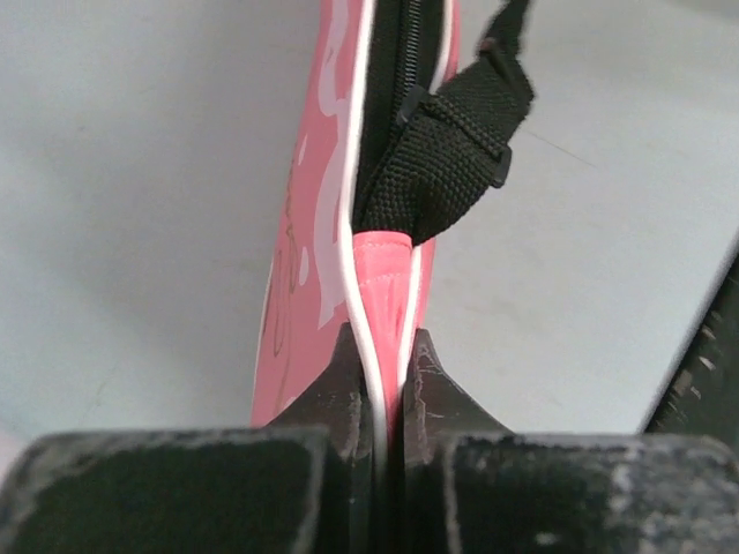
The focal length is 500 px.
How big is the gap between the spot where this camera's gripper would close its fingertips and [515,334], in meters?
0.173

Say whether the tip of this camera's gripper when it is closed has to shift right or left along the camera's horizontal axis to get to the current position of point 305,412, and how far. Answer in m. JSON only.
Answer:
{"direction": "left", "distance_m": 0.018}

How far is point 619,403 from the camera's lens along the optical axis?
0.917 feet

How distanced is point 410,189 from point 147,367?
304 mm

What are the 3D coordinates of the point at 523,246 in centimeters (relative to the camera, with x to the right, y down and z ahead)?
(9.8, -1.9, 31.1)

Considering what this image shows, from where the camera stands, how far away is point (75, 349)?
0.359 meters

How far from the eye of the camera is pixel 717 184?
0.294m

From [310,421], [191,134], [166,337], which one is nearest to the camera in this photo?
[310,421]

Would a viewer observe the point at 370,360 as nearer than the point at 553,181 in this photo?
Yes

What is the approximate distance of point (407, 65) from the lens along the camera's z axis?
0.108 meters

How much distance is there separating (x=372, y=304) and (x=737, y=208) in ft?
0.985

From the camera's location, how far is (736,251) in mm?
283

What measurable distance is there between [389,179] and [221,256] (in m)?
0.277

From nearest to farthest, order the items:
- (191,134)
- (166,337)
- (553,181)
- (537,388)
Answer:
(537,388) → (553,181) → (166,337) → (191,134)

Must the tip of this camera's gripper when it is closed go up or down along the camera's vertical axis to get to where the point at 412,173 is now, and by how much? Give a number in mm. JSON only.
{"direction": "up", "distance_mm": 38}

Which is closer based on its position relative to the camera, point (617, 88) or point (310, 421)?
point (310, 421)

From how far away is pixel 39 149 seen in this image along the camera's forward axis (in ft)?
1.328

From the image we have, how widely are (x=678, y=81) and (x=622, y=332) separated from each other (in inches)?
6.83

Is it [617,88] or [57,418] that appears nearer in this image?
[617,88]

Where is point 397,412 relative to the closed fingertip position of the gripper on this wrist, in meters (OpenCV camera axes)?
(-0.002, 0.007, -0.057)

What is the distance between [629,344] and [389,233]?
247mm

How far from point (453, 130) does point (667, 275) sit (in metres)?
0.251

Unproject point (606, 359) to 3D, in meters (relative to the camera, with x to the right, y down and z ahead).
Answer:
(0.141, 0.049, 0.286)

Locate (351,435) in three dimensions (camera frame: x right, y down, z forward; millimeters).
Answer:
(-3, 24, 74)

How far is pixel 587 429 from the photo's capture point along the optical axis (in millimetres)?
280

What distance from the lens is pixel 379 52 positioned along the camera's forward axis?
0.350 feet

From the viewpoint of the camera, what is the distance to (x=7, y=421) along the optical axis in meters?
0.357
